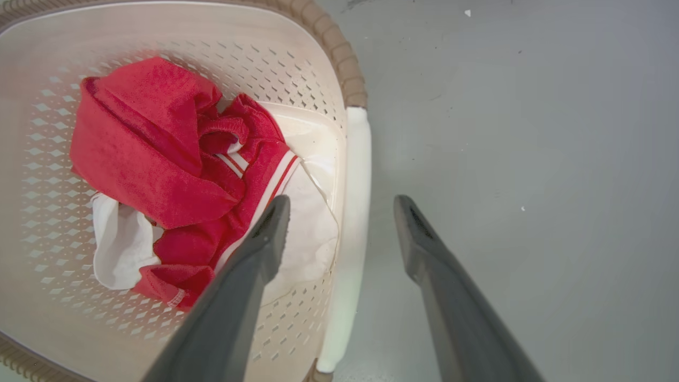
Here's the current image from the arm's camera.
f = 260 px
- Where along the depth axis is the spot at pixel (573,147), counting from the camera? A rough figure will do. Reply in plain English.
- 24 cm from the camera.
- Need depth of the spot at pixel (449,89) from the camera. A rough figure will do. Reply in plain English.
- 26 cm, roughly.
- Quick check: how far is the spot at pixel (449,89) from the spot at pixel (573,147)? A rough figure will do. Reply in plain English.
- Around 13 cm.
- depth from camera for the spot at pixel (319,135)
A rough figure will do. Reply in plain English.
- The camera is 27 cm from the spot at pixel (319,135).
- How far from the camera would you say the spot at pixel (481,276) is? A rough figure will do. Reply in plain English.
- Roughly 26 cm from the viewpoint.
- Is distance camera to the spot at pixel (235,306) smaller than 4.5 cm?
- No
- What's the camera depth reading for the spot at pixel (390,212)? A rough figure will do. Reply in plain English.
- Roughly 26 cm from the viewpoint.
- What's the range from the camera to the spot at pixel (621,136)? A rough figure will do. Reply in plain English.
- The depth is 23 cm.
